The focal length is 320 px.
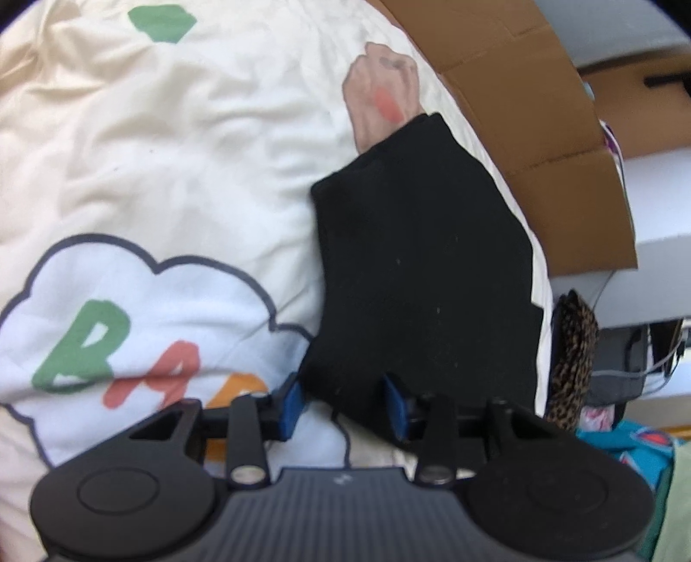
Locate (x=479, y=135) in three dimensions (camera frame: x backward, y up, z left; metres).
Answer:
(-0.492, 0.277, -0.250)

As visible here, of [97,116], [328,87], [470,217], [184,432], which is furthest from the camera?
[470,217]

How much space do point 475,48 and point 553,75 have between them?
0.434 feet

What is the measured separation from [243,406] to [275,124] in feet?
0.492

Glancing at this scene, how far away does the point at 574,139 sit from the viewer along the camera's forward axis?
384 mm

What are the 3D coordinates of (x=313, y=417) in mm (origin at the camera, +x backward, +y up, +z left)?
(-151, -64, 14)

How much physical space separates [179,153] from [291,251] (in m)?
0.076

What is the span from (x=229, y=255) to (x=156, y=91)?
89 millimetres

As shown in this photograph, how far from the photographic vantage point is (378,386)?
6.36 inches

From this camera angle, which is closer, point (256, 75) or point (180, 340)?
point (180, 340)

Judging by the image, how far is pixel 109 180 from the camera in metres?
0.100

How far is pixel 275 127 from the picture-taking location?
16.4 cm

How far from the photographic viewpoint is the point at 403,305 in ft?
0.590

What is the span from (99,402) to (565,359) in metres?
0.578

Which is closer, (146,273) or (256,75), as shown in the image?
(146,273)

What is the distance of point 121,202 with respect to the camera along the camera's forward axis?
10.5cm

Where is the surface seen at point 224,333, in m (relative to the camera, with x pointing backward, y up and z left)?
(-0.133, -0.019, 0.051)

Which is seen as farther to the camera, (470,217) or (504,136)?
(504,136)

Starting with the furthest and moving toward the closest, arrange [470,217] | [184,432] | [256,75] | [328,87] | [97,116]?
[470,217], [328,87], [256,75], [97,116], [184,432]

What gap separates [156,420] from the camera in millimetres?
73

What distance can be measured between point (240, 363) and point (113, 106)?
132 millimetres

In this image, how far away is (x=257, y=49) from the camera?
156mm

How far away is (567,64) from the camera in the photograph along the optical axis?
11.67 inches
